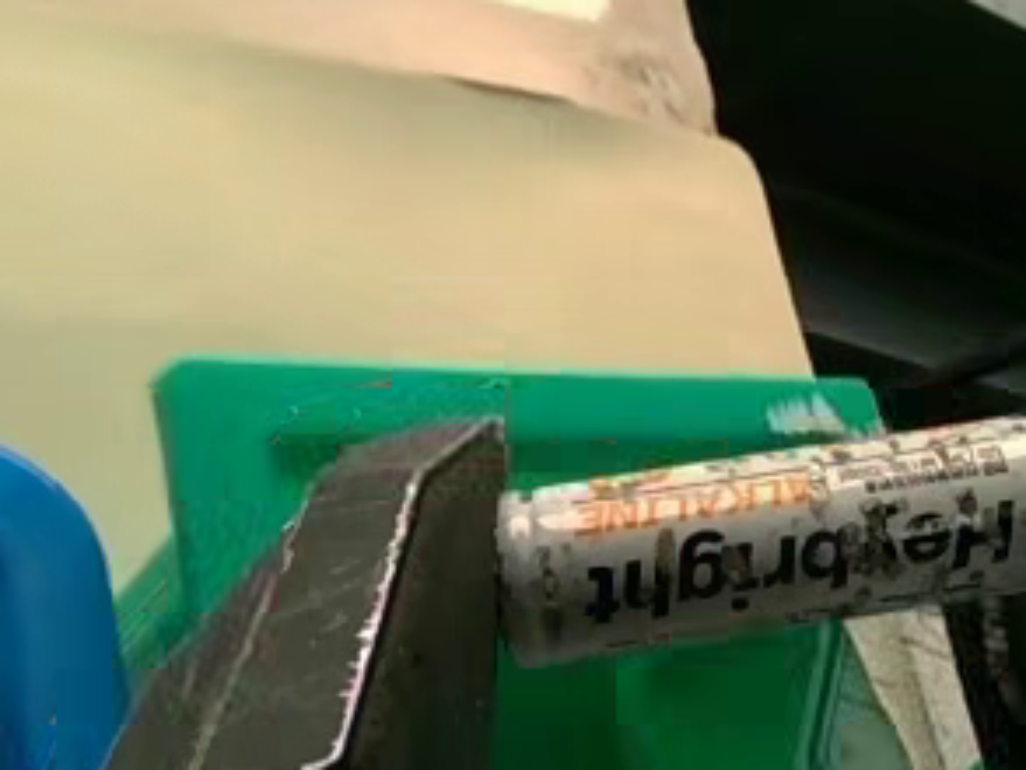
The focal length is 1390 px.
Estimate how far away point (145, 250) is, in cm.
24.9
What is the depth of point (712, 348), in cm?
34.1
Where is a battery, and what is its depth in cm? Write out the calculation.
Position in the image: (807, 530)
Edge pixels: (795, 448), (821, 617)
Apparent size = √((821 − 795)² + (617 − 448)²) = 171 px
Physical size ≈ 1.4 cm
Distance = focal length × physical size ÷ apparent size = 1390 × 1.4 ÷ 171 = 11.4 cm
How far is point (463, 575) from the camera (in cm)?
9.5
